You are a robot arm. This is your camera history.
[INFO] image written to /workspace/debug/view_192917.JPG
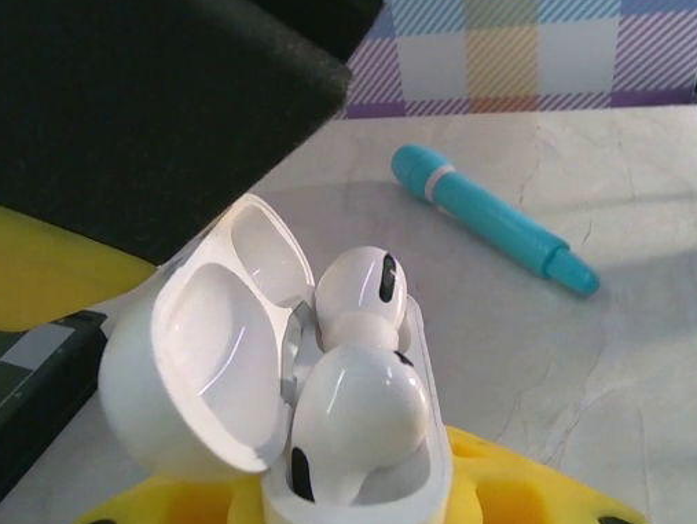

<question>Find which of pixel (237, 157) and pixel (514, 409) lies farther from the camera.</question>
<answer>Pixel (514, 409)</answer>
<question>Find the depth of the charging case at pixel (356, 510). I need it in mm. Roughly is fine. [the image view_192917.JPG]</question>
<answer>52 millimetres</answer>
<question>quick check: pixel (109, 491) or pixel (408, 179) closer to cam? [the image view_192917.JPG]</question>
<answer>Pixel (109, 491)</answer>
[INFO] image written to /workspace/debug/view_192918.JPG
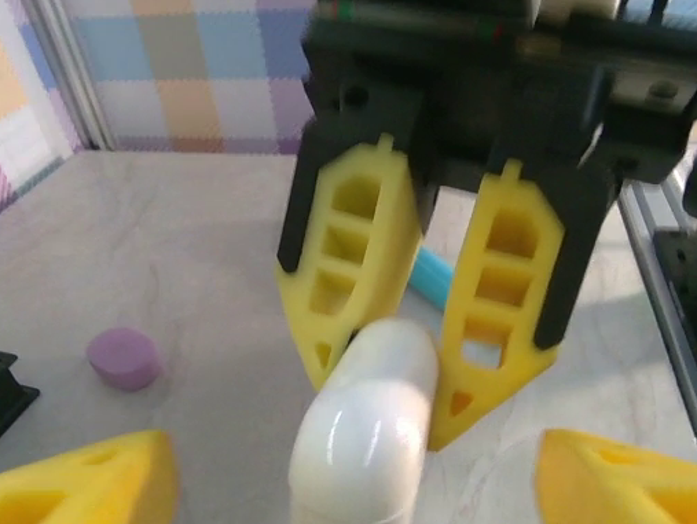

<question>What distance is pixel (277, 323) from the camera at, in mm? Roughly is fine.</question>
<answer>459 millimetres</answer>
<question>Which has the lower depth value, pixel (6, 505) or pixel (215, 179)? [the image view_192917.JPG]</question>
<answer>Pixel (215, 179)</answer>
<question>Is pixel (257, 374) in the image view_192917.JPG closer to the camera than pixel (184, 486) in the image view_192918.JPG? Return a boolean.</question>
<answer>True</answer>
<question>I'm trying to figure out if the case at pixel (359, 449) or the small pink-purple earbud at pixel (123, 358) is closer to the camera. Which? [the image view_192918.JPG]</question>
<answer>The case</answer>
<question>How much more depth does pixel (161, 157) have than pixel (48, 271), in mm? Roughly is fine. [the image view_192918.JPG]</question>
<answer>192 millimetres</answer>
